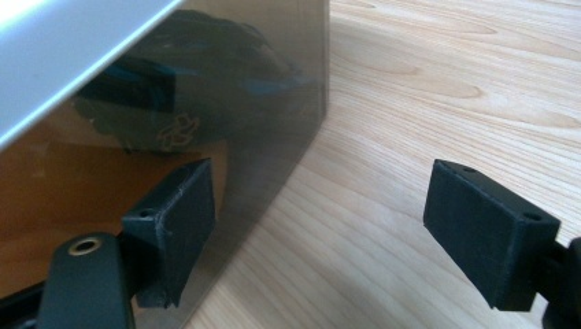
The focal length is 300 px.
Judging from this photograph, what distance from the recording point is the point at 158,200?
0.071m

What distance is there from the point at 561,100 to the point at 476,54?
59mm

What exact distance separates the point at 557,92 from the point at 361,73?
0.378 ft

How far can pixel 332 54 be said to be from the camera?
23.4cm

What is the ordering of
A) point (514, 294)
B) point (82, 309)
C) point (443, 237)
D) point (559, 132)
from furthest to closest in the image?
point (559, 132)
point (443, 237)
point (514, 294)
point (82, 309)

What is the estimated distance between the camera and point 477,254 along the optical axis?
0.256 feet

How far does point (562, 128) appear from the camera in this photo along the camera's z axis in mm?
159

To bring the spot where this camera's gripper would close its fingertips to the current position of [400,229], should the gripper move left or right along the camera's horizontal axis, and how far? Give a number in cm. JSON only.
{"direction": "right", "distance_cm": 4.5}

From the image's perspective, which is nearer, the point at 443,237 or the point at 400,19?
the point at 443,237

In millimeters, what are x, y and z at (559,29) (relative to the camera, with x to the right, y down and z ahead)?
(182, -91, 201)

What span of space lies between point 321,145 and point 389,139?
4.1cm

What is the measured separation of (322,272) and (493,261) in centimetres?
8.2

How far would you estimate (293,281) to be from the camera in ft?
0.463

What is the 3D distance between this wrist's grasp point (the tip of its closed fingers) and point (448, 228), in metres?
0.047

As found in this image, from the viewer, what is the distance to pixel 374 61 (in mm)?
220

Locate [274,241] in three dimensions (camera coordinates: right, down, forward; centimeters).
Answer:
(-0.8, 4.0, 15.4)

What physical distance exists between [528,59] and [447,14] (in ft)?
0.239

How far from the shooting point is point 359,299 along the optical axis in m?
0.131

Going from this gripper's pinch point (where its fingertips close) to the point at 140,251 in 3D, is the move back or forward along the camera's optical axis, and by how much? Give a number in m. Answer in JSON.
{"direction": "back", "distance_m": 0.046}

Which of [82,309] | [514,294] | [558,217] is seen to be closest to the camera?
[82,309]

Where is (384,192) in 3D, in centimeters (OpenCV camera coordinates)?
(5.0, 1.5, 15.8)

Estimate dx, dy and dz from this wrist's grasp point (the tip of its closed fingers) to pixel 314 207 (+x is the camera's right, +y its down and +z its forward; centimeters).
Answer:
(0.4, 1.7, 4.9)

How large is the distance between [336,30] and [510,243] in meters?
0.226

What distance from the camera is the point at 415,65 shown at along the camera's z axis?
0.208 meters

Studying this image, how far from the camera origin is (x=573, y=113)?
163 millimetres

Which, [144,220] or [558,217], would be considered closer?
[144,220]

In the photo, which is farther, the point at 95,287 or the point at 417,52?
the point at 417,52
